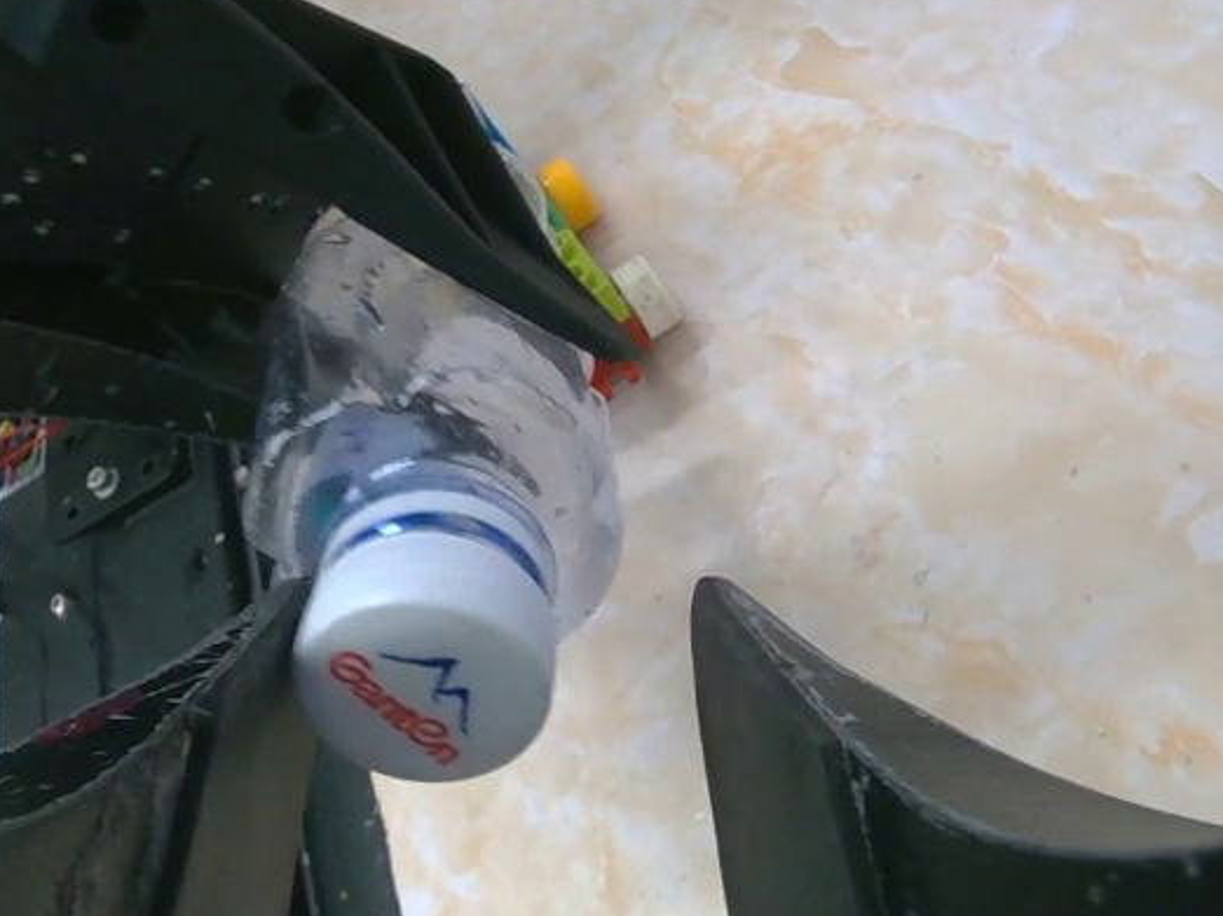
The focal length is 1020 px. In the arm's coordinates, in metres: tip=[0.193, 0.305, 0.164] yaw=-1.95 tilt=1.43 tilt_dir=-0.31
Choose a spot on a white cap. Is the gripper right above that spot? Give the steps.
White cap: at (429, 624)
Going straight down, the gripper lands at: (510, 601)
Error right in the picture ≈ 0.004 m
Error up in the picture ≈ -0.017 m
Picture right, in the arm's axes = (cos(yaw), sin(yaw)) = (cos(-1.95), sin(-1.95)) = (-0.370, -0.929)
Picture up, in the arm's axes = (-sin(yaw), cos(yaw)) = (0.929, -0.370)
Move = error right · picture right + error up · picture up = 0.004 · (-0.370, -0.929) + (-0.017) · (0.929, -0.370) = (-0.017, 0.003) m
Target = tip + move = (0.193, 0.305) + (-0.017, 0.003) = (0.176, 0.308) m
Distance to move = √((-0.017)² + 0.003²) = 0.017 m
Lined up (within 0.02 m)? 0.017 < 0.02, so yes
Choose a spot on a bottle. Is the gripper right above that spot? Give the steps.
Bottle: at (429, 479)
Going straight down, the gripper lands at: (510, 601)
Error right in the picture ≈ -0.001 m
Error up in the picture ≈ 0.007 m
Picture right, in the arm's axes = (cos(yaw), sin(yaw)) = (cos(-1.95), sin(-1.95)) = (-0.370, -0.929)
Picture up, in the arm's axes = (-sin(yaw), cos(yaw)) = (0.929, -0.370)
Move = error right · picture right + error up · picture up = -0.001 · (-0.370, -0.929) + 0.007 · (0.929, -0.370) = (0.007, -0.002) m
Target = tip + move = (0.193, 0.305) + (0.007, -0.002) = (0.200, 0.303) m
Distance to move = √(0.007² + (-0.002)²) = 0.007 m
Lined up (within 0.02 m)? 0.007 < 0.02, so yes
